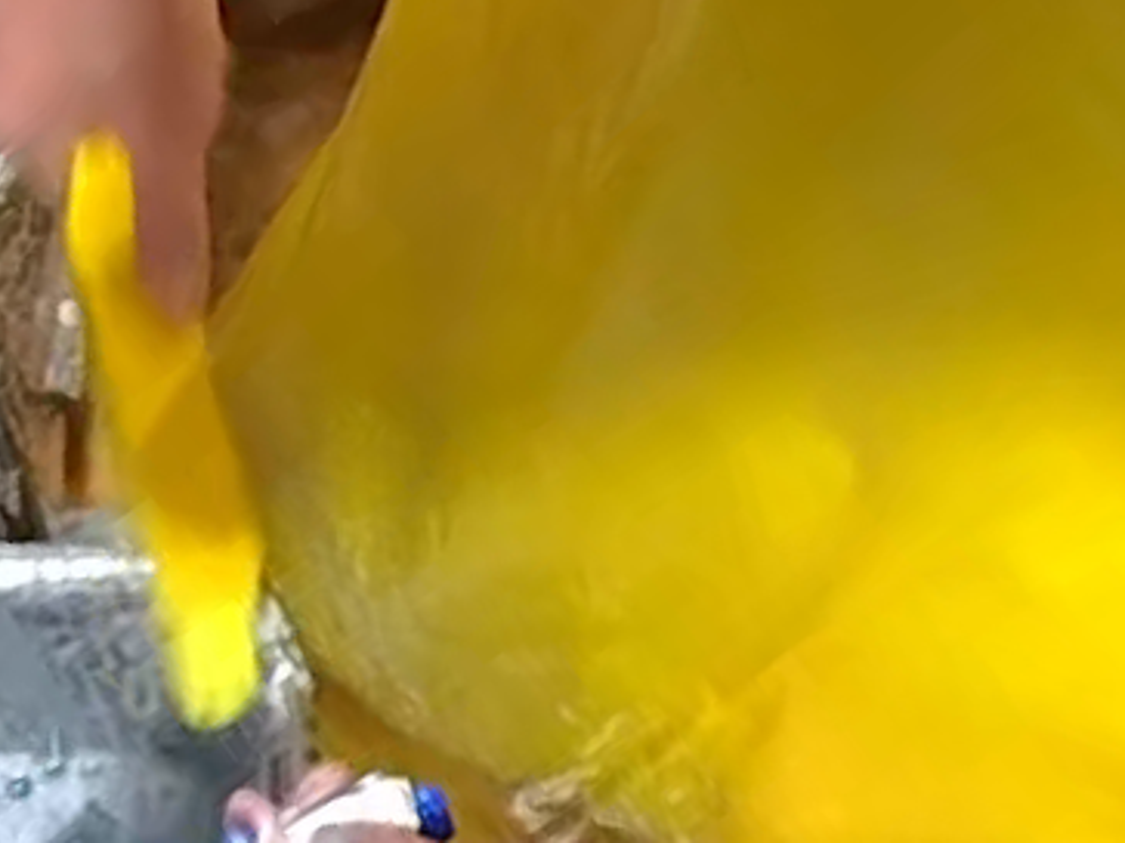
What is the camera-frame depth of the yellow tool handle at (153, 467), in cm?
57.0
